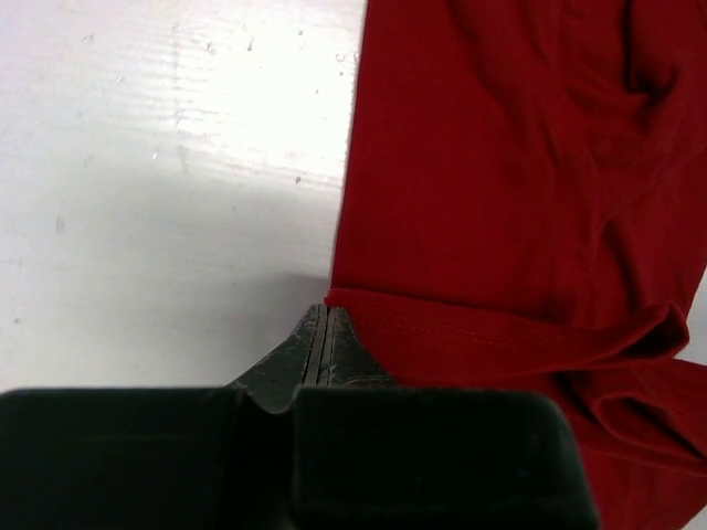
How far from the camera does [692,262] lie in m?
0.249

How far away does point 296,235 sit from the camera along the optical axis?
8.58 inches

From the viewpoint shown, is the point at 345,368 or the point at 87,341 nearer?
the point at 345,368

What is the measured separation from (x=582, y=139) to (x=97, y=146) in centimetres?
23.1

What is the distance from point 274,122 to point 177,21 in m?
0.059

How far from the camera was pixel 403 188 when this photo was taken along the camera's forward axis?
21.7 cm

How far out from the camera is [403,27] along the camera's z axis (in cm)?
20.0

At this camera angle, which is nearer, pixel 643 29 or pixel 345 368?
pixel 345 368

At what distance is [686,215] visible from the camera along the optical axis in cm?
24.2

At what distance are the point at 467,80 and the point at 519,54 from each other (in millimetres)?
25

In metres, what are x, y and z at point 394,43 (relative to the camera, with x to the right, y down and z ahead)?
(0.023, -0.105, 0.201)

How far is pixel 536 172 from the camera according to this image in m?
0.218

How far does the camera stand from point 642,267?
0.779ft

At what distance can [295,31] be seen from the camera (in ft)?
0.647

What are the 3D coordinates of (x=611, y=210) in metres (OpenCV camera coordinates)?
(0.136, -0.030, 0.220)

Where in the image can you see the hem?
(486, 331)

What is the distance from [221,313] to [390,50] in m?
0.152

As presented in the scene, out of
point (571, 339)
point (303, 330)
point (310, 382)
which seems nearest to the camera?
point (310, 382)
